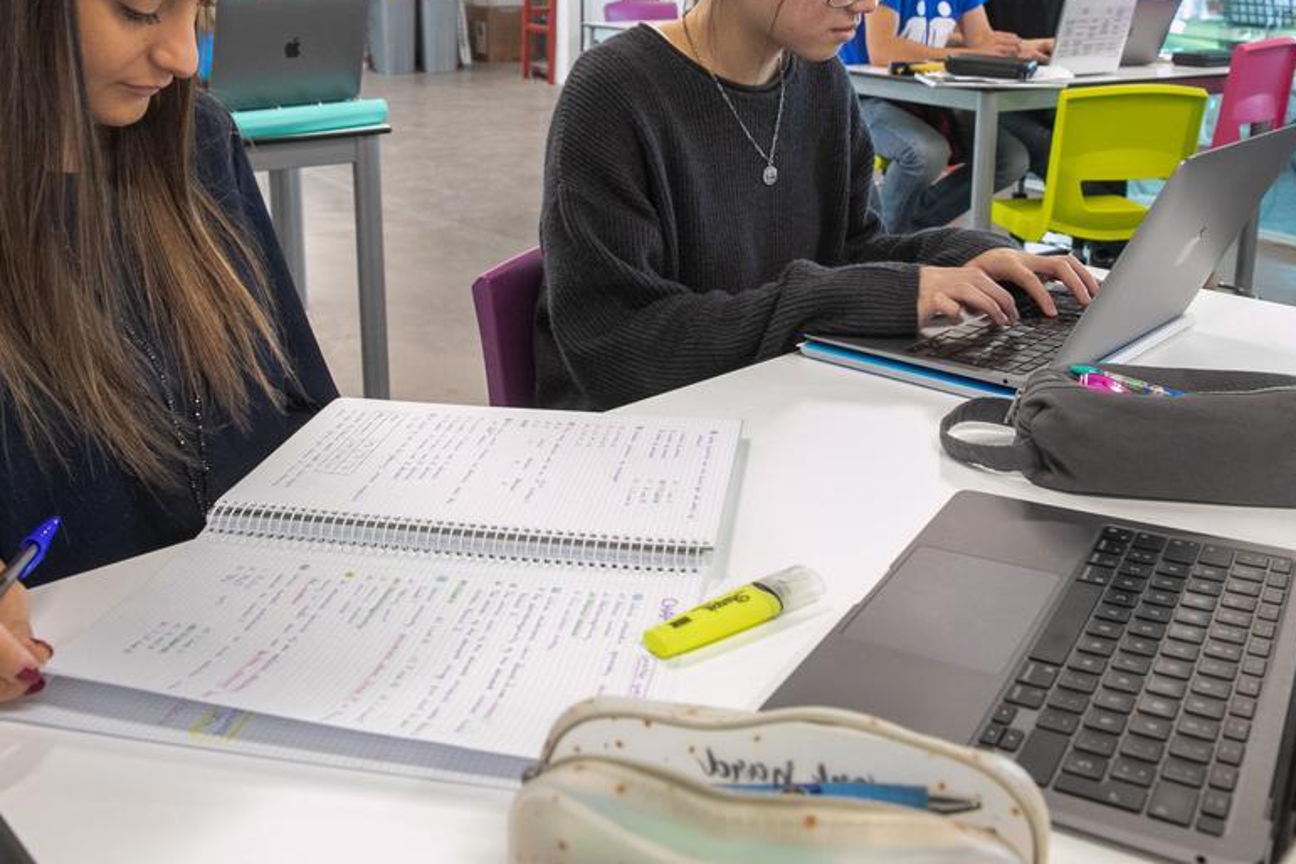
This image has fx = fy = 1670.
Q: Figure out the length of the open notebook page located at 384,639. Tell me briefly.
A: around 279 millimetres
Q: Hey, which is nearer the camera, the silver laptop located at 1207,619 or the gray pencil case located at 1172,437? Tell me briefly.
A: The nearer one is the silver laptop.
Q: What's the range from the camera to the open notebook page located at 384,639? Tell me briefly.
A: Estimated at 736 millimetres.
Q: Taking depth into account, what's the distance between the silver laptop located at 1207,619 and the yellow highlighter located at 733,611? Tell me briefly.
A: Looks like 217 millimetres.
